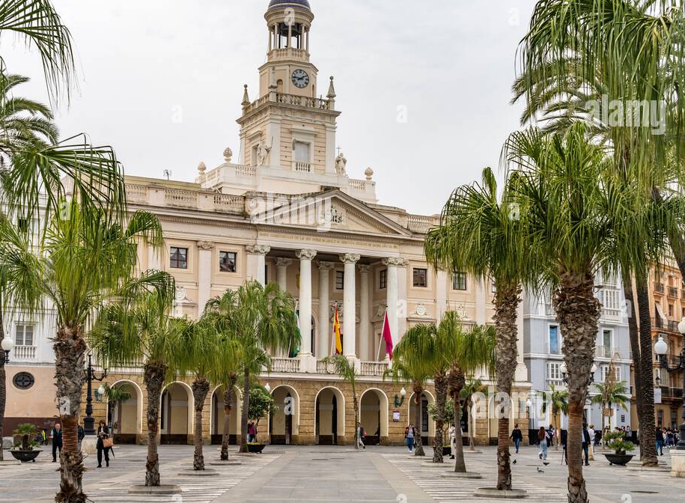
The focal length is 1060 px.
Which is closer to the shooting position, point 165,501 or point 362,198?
point 165,501

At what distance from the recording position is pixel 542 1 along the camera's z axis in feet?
47.8

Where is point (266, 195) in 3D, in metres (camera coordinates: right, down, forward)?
(-5.29, -3.86, 73.25)

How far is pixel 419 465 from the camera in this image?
144 ft

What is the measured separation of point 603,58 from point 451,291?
2633 inches

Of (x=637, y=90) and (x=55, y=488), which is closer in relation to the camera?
(x=637, y=90)

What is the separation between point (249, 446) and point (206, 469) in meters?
16.4

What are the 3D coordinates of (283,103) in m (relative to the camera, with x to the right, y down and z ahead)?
(-4.33, -10.81, 77.39)

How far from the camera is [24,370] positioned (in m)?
63.2

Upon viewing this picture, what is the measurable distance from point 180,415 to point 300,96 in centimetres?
2507

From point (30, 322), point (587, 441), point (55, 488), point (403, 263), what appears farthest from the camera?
point (403, 263)

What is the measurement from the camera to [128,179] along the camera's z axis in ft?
244

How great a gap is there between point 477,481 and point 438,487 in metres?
3.82

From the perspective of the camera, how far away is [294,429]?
230 ft

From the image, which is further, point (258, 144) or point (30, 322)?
point (258, 144)

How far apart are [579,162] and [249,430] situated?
137ft

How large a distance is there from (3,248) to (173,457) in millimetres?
31375

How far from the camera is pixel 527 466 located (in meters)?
47.0

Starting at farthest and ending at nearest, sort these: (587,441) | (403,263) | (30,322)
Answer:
1. (403,263)
2. (587,441)
3. (30,322)

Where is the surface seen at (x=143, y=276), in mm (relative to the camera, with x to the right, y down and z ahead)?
(-4440, 560, 23485)

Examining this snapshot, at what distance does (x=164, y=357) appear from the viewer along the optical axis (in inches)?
1120

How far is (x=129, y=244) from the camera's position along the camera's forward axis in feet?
65.2

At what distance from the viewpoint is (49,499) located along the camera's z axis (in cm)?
2422
